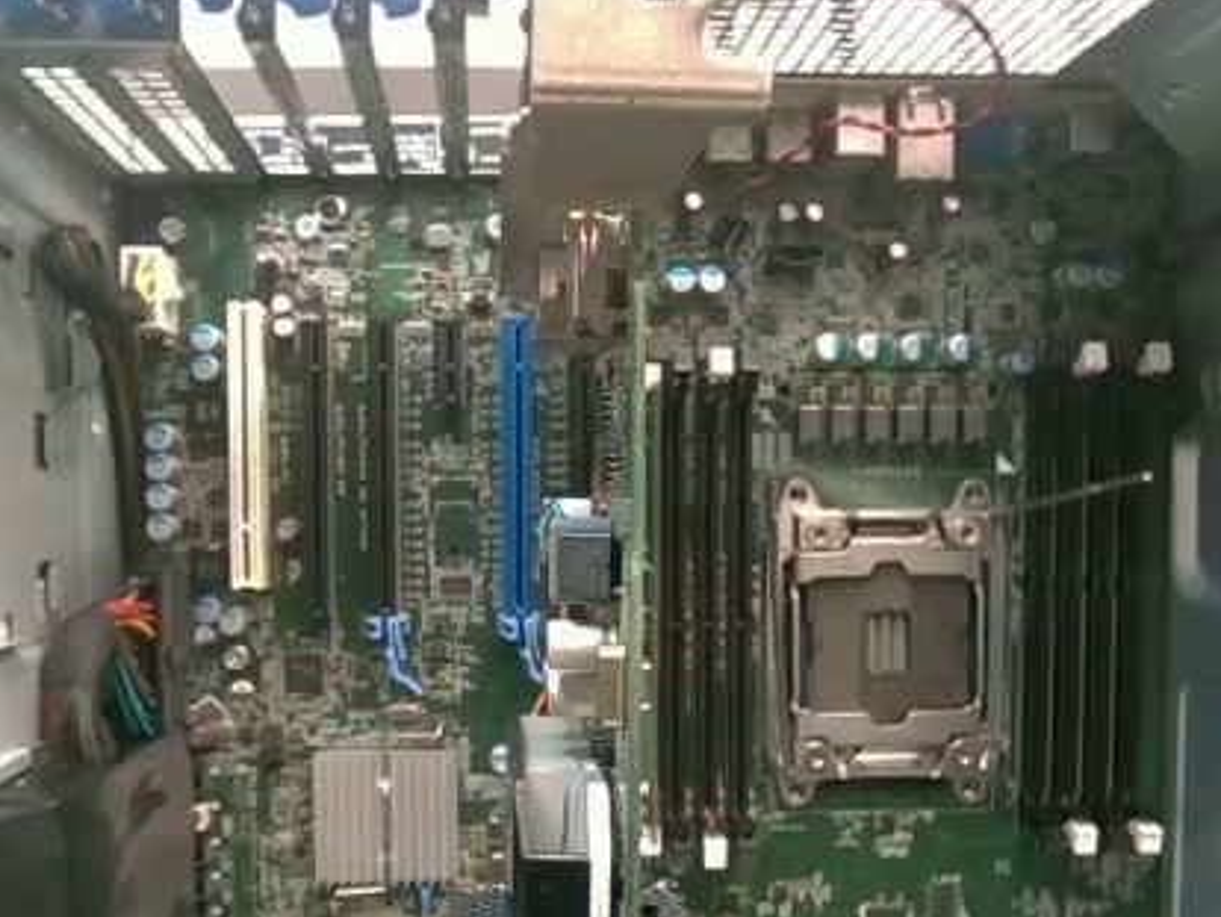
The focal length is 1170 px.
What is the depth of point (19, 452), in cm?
28.5
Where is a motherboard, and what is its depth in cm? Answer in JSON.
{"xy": [800, 514], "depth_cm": 36.2}
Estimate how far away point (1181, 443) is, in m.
0.36
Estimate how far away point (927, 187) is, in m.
0.36
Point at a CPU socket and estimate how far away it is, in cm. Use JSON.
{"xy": [886, 608], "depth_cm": 36.3}
